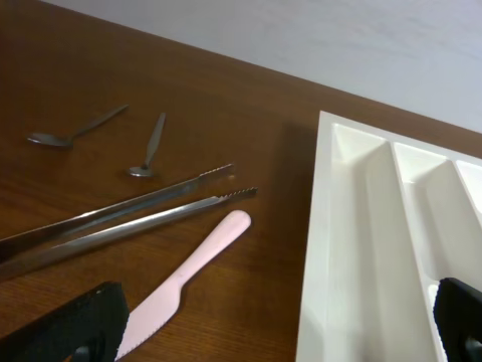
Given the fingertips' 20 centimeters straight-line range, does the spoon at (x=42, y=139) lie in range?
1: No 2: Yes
1: No

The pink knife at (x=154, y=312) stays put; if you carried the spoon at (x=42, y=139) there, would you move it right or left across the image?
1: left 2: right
2: right

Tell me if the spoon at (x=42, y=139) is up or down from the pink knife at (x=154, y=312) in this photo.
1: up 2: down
1: up

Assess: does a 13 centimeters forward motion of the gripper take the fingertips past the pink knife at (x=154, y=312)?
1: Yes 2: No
1: Yes

